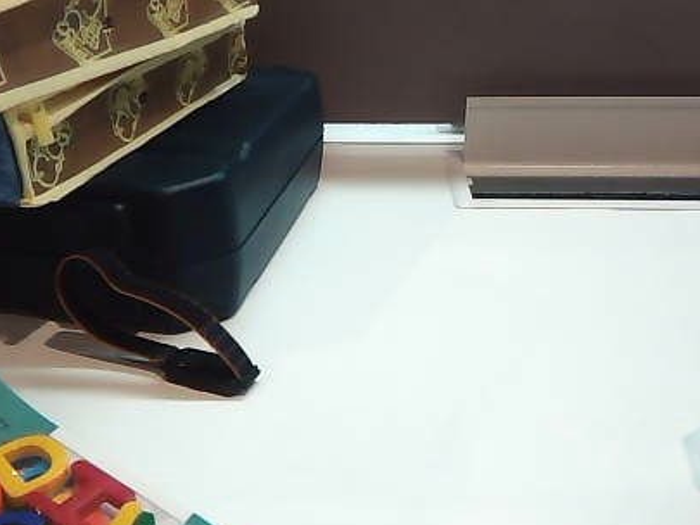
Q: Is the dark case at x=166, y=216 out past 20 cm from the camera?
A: Yep
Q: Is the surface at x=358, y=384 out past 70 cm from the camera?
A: Nope
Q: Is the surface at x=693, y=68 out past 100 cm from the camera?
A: Nope
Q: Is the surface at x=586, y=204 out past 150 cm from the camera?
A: Nope
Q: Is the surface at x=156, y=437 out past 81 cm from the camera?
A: Nope
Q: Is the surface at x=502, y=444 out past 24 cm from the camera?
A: Yep
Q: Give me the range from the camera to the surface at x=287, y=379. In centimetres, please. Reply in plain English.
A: Its depth is about 40.0 cm.
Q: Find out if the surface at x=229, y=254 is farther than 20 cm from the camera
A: Yep
